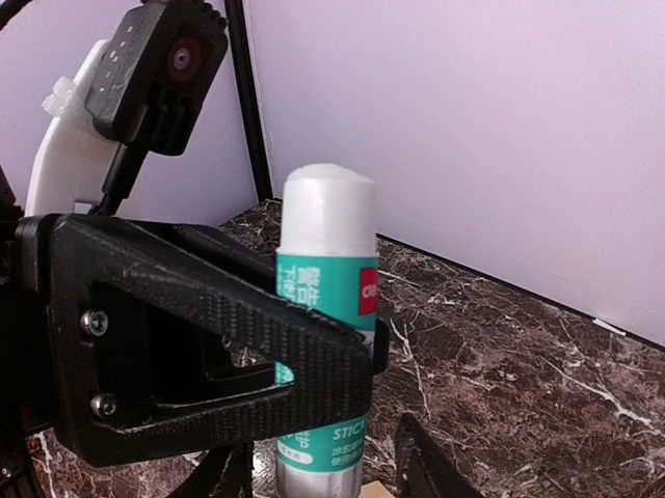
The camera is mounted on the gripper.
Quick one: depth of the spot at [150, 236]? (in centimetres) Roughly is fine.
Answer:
8 cm, roughly.
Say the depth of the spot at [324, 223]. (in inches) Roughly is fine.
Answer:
Depth: 3 in.
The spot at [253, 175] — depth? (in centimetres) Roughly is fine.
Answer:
Looks like 89 cm.
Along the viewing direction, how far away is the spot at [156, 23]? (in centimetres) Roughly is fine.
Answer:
Estimated at 8 cm.
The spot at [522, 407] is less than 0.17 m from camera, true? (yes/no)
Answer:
no
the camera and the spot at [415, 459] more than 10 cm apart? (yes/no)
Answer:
no
